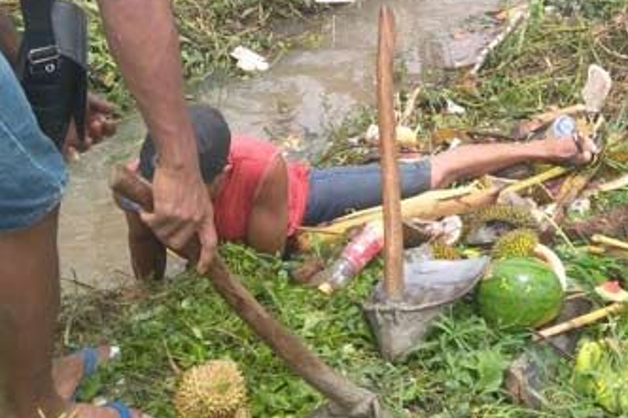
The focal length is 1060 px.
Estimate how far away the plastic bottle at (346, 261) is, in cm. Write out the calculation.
Opposite edges: (383, 226), (319, 290)
Physical span ≈ 25.0 cm
Apparent span = √((383 - 319)² + (290 - 226)²) = 91 px
Distance from the camera = focal length × physical span / apparent span = 1060 × 25.0 / 91 = 291.2 cm
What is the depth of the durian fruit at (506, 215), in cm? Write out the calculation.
Opposite edges: (467, 216), (536, 222)
Physical span ≈ 20.0 cm
Apparent span = √((536 - 467)² + (222 - 216)²) = 69 px
Distance from the camera = focal length × physical span / apparent span = 1060 × 20.0 / 69 = 307.2 cm
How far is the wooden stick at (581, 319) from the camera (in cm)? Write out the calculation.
Opposite edges: (535, 339), (627, 303)
Physical span ≈ 24.6 cm
Apparent span = √((627 - 535)² + (339 - 303)²) = 99 px
Distance from the camera = focal length × physical span / apparent span = 1060 × 24.6 / 99 = 263.4 cm
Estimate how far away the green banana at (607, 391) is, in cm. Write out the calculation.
Opposite edges: (607, 376), (607, 411)
Physical span ≈ 7.9 cm
Apparent span = 411 - 376 = 35 px
Distance from the camera = focal length × physical span / apparent span = 1060 × 7.9 / 35 = 239.3 cm
